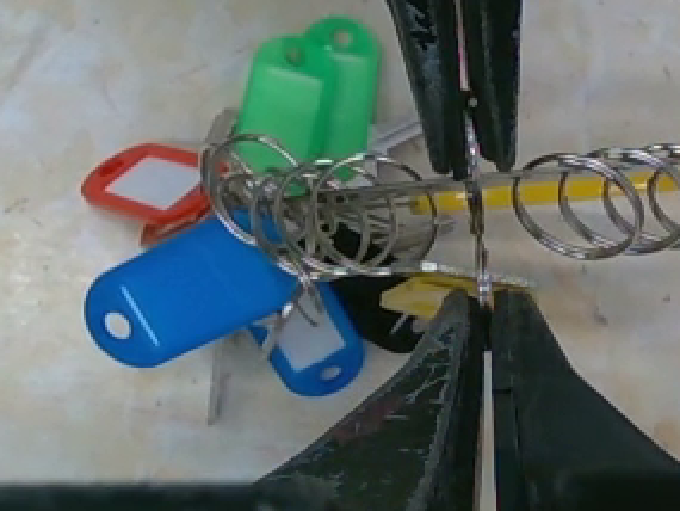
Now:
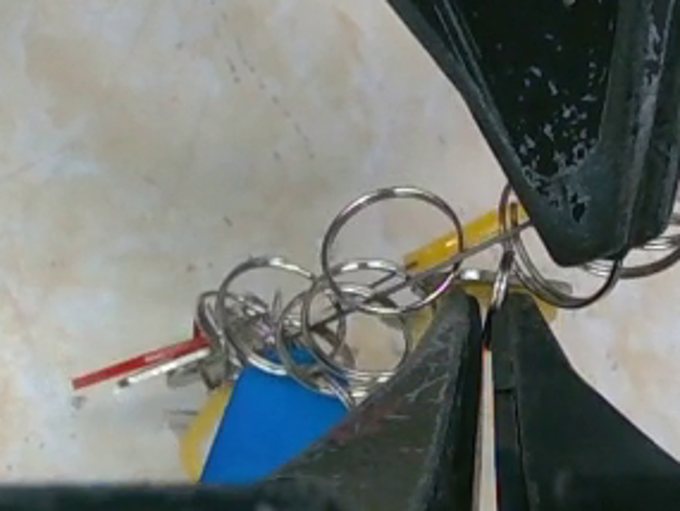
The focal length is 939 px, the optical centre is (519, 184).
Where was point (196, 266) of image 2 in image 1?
hidden
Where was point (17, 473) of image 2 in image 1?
[167, 411]
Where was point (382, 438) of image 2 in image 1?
on the gripper
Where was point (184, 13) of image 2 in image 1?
out of view
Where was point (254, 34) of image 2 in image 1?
out of view
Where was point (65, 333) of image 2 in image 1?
hidden
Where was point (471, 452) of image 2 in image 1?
on the gripper
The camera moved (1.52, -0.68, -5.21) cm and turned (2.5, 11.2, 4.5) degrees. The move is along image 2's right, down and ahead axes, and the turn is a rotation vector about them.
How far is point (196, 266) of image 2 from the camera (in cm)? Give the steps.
Match in image 1: hidden, so can't triangulate
Estimated depth ≈ 29.7 cm
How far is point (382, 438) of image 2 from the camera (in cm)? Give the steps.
Match in image 1: it moves with the camera, so can't triangulate
Estimated depth ≈ 8.7 cm
